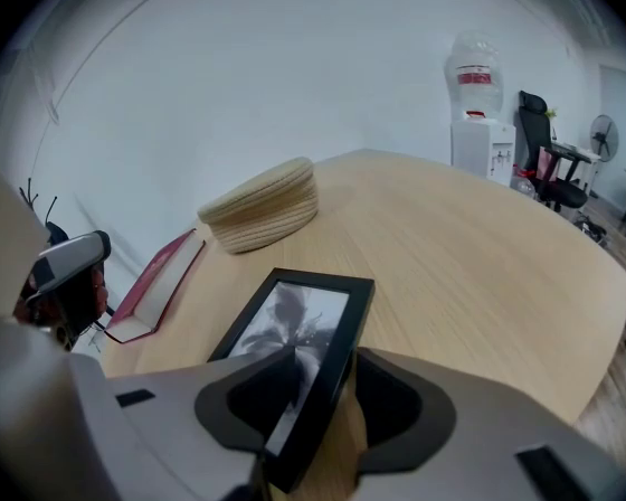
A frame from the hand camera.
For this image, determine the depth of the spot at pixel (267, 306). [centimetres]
15.0 cm
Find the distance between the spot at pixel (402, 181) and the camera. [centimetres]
30.9 cm
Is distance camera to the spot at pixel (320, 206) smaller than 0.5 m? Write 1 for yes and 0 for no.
1
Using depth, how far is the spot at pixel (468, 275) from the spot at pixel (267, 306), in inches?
7.3 in
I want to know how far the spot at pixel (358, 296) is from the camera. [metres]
0.125 m
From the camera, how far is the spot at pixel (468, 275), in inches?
4.4 in
